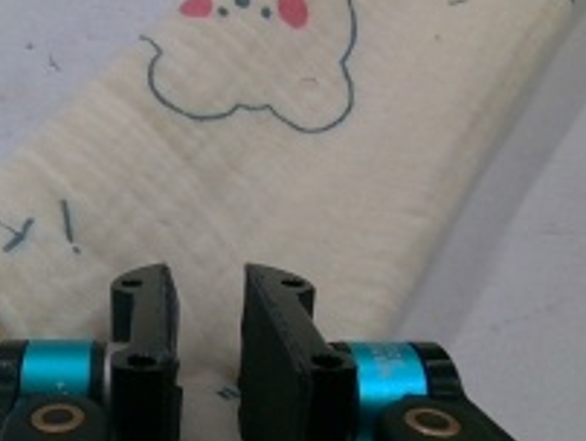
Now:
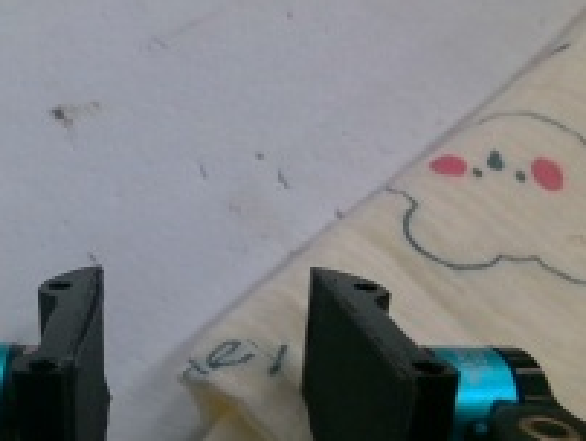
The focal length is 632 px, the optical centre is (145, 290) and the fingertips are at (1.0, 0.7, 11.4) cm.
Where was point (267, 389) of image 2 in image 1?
out of view
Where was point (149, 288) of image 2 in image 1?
out of view
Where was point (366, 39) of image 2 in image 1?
out of view
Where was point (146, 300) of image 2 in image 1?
out of view
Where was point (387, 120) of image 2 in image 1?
out of view
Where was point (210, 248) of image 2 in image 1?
out of view
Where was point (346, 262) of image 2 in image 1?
[94, 122]
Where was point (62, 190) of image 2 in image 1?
out of view
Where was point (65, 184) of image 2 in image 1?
out of view
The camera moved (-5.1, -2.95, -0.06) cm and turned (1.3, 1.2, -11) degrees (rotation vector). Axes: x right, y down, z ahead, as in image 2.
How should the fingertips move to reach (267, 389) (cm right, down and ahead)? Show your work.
In image 1: out of view, so can't triangulate
Depth by eye ≈ 9.8 cm
Right of the camera = (x − centre x) × depth / focal length = (267 − 145) × 9.8 / 632 = 1.9 cm
Down from the camera = (y − centre y) × depth / focal length = (389 − 290) × 9.8 / 632 = 1.5 cm
From the fingertips = (right, down, depth) − fingertips = (1.9, 1.5, 9.8) − (1.0, 0.7, 11.4) = (0.9, 0.8, -1.6) cm
Between the fingers? yes
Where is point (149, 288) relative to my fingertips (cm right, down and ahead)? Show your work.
In image 1: out of view, so can't triangulate
Depth by eye ≈ 13.9 cm
Right of the camera = (x − centre x) × depth / focal length = (149 − 145) × 13.9 / 632 = 0.1 cm
Down from the camera = (y − centre y) × depth / focal length = (288 − 290) × 13.9 / 632 = 0.0 cm
From the fingertips = (right, down, depth) − fingertips = (0.1, 0.0, 13.9) − (1.0, 0.7, 11.4) = (-0.9, -0.7, 2.5) cm
Between the fingers? no
